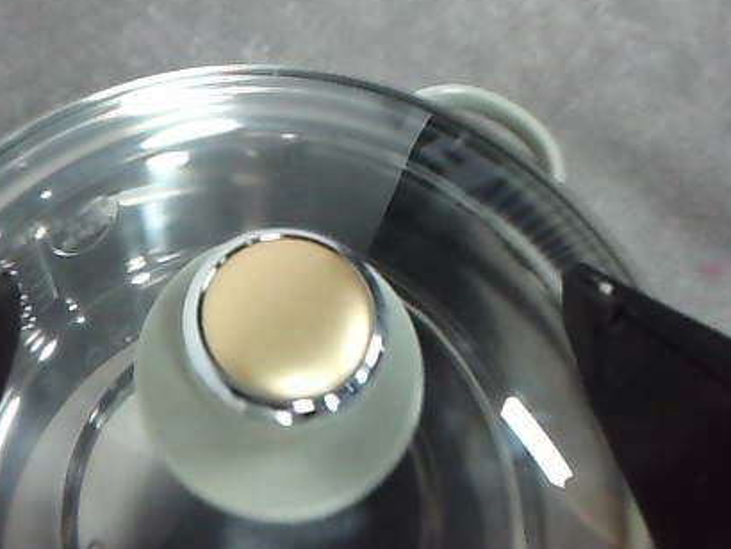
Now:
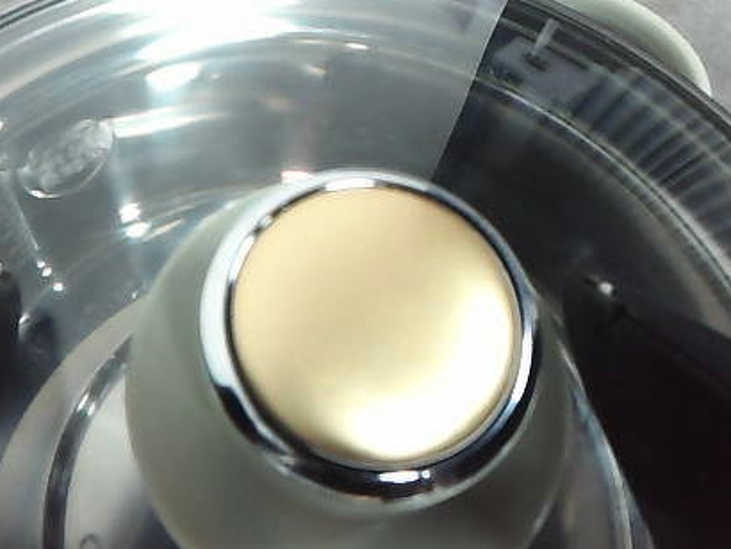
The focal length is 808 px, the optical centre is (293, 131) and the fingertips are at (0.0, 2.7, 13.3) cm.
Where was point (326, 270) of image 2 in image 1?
[260, 289]
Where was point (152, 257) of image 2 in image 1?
[149, 298]
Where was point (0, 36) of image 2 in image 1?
[44, 133]
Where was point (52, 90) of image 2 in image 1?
[79, 171]
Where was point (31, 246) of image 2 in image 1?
[53, 293]
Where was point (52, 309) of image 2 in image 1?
[75, 338]
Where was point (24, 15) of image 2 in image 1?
[59, 119]
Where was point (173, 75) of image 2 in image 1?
[166, 161]
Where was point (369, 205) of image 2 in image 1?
[288, 250]
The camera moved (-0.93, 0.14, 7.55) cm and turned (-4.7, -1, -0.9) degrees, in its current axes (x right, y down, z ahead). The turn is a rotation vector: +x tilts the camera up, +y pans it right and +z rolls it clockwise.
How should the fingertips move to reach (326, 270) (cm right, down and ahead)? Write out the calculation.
Same point in image 1: (260, 289)
Lens distortion: small
With the camera's turn undone = (260, 289) rotated by (4.7, 1, 0.9) degrees = (273, 221)
Disparity in x = 273 - 326 = -53 px
Pixels from centre = 273 - 293 = -20 px
Depth = (focal length * move right - pixels from centre * move ahead) / disparity = (808 * (-0.93) - (-20) * 7.55) / (-53) = (-751.44 - (-151)) / (-53) = -600.44 / (-53) = 11.3 cm
Right of the camera = (x - centre x) * depth / focal length = (326 - 293) * 11.3 / 808 = 0.5 cm
Down from the camera = (y - centre y) * depth / focal length = (270 - 131) * 11.3 / 808 = 1.9 cm
From the fingertips = (right, down, depth) - fingertips = (0.5, 1.9, 11.3) - (0.0, 2.7, 13.3) = (0.5, -0.8, -2.0) cm
Between the fingers? maybe
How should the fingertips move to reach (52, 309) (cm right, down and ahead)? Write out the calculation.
Same point in image 1: (75, 338)
Lens distortion: small
With the camera's turn undone = (75, 338) rotated by (4.7, 1, 0.9) degrees = (91, 265)
Disparity in y = 265 - 309 = -44 px
Pixels from centre = 265 - 131 = 134 px
Depth = (focal length * move down - pixels from centre * move ahead) / disparity = (808 * 0.14 - 134 * 7.55) / (-44) = (113.12 - 1011.7) / (-44) = -898.58 / (-44) = 20.4 cm
Right of the camera = (x - centre x) * depth / focal length = (52 - 293) * 20.4 / 808 = -6.1 cm
Down from the camera = (y - centre y) * depth / focal length = (309 - 131) * 20.4 / 808 = 4.5 cm
From the fingertips = (right, down, depth) - fingertips = (-6.1, 4.5, 20.4) - (0.0, 2.7, 13.3) = (-6.1, 1.8, 7.1) cm
Between the fingers? no
